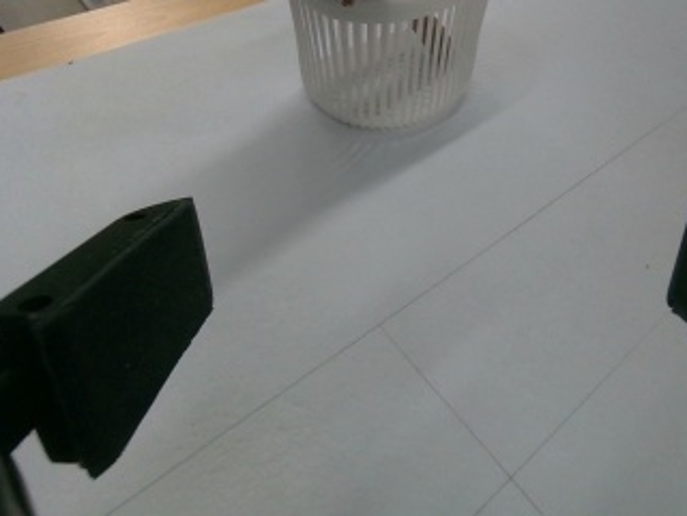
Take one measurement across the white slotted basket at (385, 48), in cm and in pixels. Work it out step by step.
Real size ≈ 11.3 cm
Opposite edges: (301, 64), (473, 64)
Apparent size = 473 - 301 = 172 px
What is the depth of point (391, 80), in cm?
28.3
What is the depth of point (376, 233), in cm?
27.1
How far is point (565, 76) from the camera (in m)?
0.375
